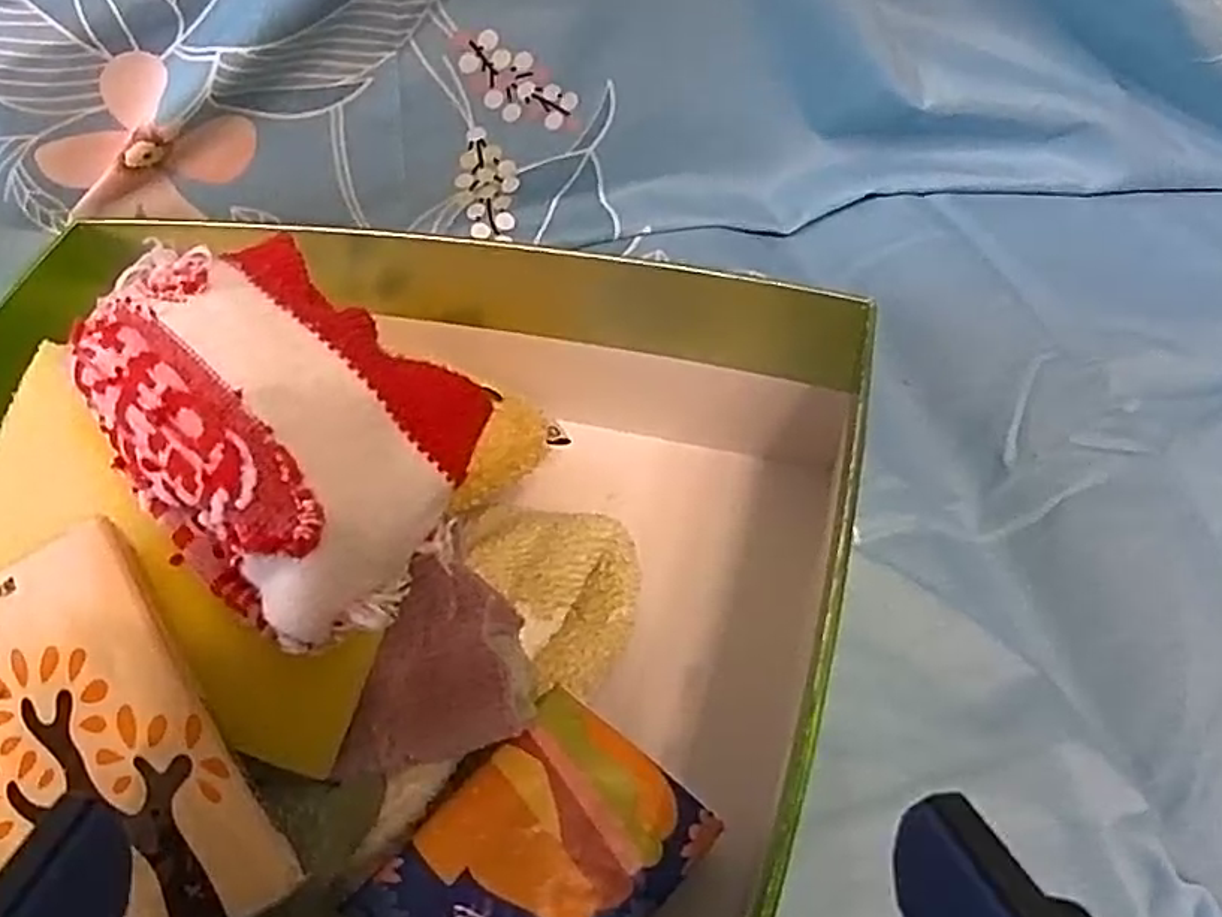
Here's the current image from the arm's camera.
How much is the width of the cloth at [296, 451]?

approx. 4.8 centimeters

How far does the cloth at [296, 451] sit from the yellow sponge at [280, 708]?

approx. 5.0 centimeters

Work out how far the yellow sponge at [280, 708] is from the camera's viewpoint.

approx. 15.9 centimeters

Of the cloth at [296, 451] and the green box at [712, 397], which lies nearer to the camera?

the cloth

